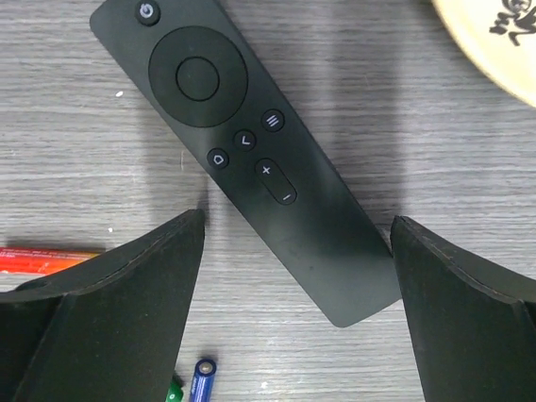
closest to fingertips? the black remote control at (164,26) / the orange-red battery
black remote control
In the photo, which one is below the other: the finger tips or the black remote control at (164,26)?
the finger tips
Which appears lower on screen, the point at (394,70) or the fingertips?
the fingertips
